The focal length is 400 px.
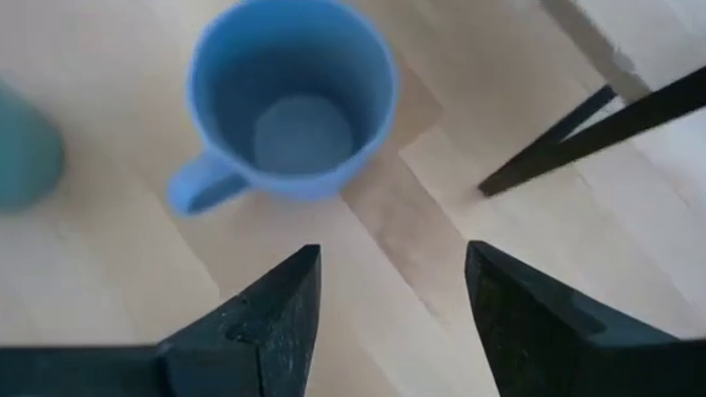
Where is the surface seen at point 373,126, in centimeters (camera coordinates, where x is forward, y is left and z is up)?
(19.0, -1.0, 3.4)

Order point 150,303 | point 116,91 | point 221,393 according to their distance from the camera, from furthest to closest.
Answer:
point 116,91, point 150,303, point 221,393

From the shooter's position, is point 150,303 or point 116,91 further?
point 116,91

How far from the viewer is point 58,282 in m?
0.241

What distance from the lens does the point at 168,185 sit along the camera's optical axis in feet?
0.838

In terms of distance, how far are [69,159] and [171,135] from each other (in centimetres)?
6.5

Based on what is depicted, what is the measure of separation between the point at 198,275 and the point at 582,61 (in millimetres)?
305

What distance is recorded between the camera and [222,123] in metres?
0.195

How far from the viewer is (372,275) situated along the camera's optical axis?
0.255 meters

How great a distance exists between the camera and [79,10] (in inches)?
10.72

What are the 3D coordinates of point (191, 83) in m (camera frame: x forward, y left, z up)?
(0.164, 0.066, 0.047)

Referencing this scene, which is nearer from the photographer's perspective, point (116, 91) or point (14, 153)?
point (14, 153)

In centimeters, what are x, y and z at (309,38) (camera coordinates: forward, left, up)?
(19.7, 2.1, 7.8)

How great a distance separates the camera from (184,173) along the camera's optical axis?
17.4cm

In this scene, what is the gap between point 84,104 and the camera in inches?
10.29

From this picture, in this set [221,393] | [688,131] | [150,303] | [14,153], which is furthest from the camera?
[688,131]

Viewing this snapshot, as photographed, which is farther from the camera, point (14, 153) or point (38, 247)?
point (38, 247)

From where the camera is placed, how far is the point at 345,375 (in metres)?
0.243

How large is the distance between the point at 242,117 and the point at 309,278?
0.167 metres

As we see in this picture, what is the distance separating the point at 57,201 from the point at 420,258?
231 mm

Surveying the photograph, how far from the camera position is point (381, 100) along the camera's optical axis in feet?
0.599

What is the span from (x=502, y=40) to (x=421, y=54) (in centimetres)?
6.1

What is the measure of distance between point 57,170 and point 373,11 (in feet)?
0.764
